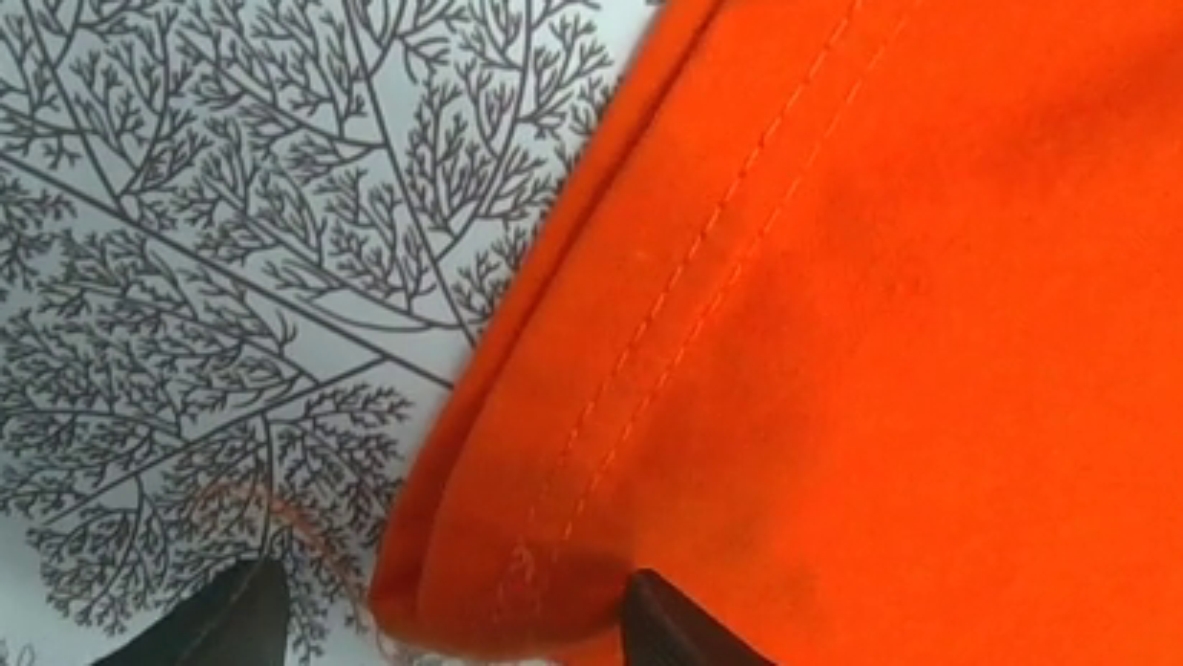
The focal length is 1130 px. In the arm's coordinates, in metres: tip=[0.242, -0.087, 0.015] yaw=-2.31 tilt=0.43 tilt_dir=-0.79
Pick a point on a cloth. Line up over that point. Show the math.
Cloth: pixel (946, 325)
Where the gripper would land: (443, 588)
Gap right in the image ≈ 0.060 m
Gap up in the image ≈ 0.038 m
Image right, in the arm's axes = (cos(yaw), sin(yaw)) = (cos(-2.31), sin(-2.31)) = (-0.674, -0.739)
Image up, in the arm's axes = (-sin(yaw), cos(yaw)) = (0.739, -0.674)
Move = gap right × image right + gap up × image up = 0.060 × (-0.674, -0.739) + 0.038 × (0.739, -0.674) = (-0.012, -0.070) m
Target = tip + move = (0.242, -0.087) + (-0.012, -0.070) = (0.230, -0.157) m
Length of the move = √((-0.012)² + (-0.070)²) = 0.071 m
Lined up before the move (within 0.02 m)? 0.071 ≥ 0.02, so no
